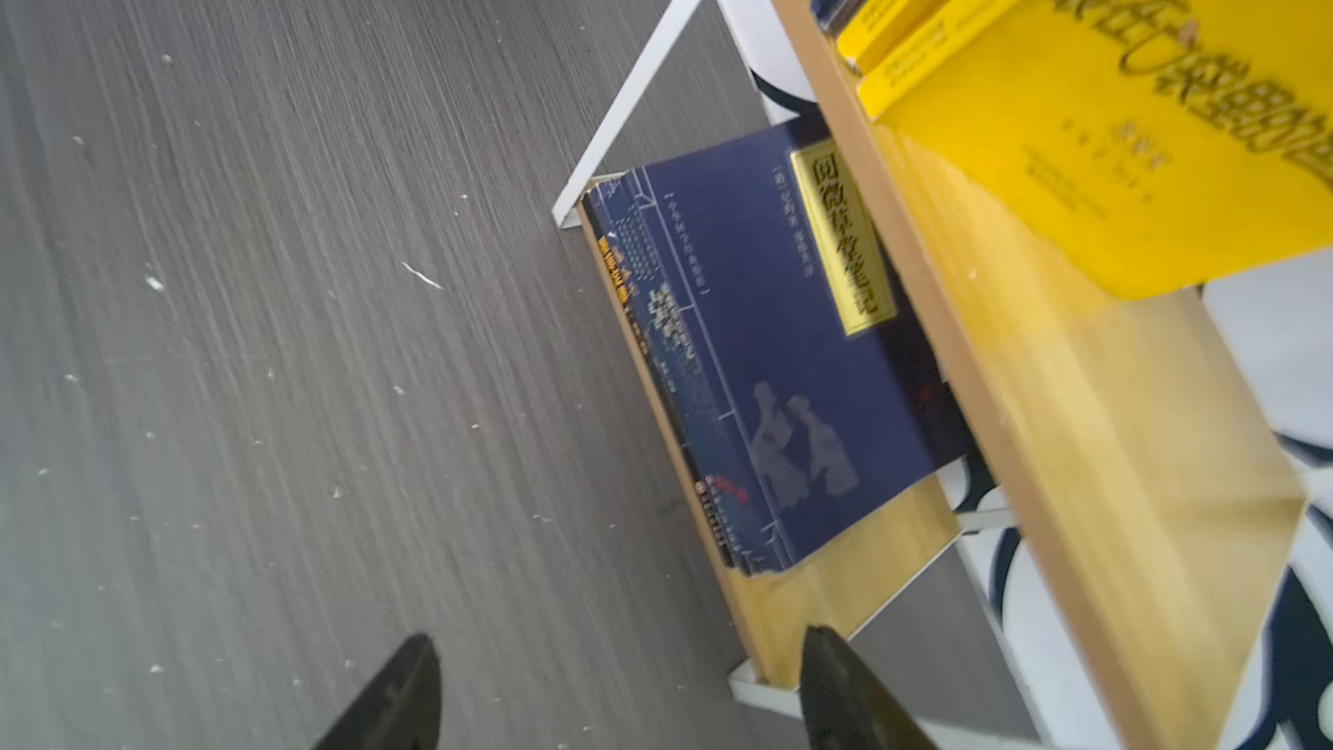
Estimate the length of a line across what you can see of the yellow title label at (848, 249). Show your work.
Real span ~ 9.7 cm
Edge pixels: (816, 143), (873, 327)
Apparent span = sqrt((873 - 816)**2 + (327 - 143)**2) = 193 px
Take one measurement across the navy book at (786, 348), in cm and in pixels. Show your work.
Real span ~ 18.9 cm
Edge pixels: (706, 150), (856, 520)
Apparent span = sqrt((856 - 706)**2 + (520 - 150)**2) = 399 px
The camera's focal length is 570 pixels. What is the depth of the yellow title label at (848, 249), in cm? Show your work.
Depth = focal length * real span / apparent span = 570 * 9.7 / 193 = 28.6 cm
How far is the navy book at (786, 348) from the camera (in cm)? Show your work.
Depth = focal length * real span / apparent span = 570 * 18.9 / 399 = 27.0 cm
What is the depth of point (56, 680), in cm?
20.8
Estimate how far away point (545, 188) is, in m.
0.371
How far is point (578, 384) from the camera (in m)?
0.338
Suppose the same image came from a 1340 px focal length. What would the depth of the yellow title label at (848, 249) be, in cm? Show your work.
Depth = focal length * real span / apparent span = 1340 * 9.7 / 193 = 67.3 cm
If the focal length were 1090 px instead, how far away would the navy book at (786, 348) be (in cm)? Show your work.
Depth = focal length * real span / apparent span = 1090 * 18.9 / 399 = 51.6 cm
